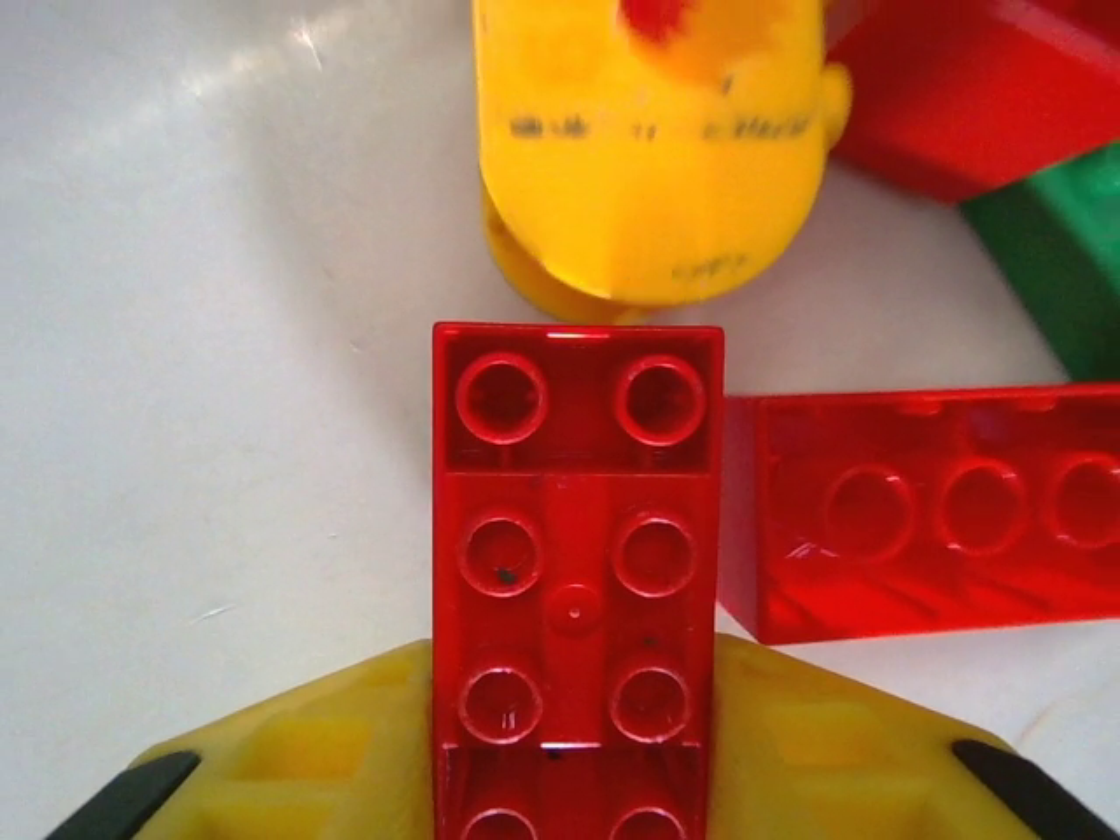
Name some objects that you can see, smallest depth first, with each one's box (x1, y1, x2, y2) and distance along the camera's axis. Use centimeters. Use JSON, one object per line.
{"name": "yellow plastic toy", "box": [474, 0, 850, 324], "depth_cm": 7.3}
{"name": "green toy brick", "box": [961, 142, 1120, 380], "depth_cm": 9.7}

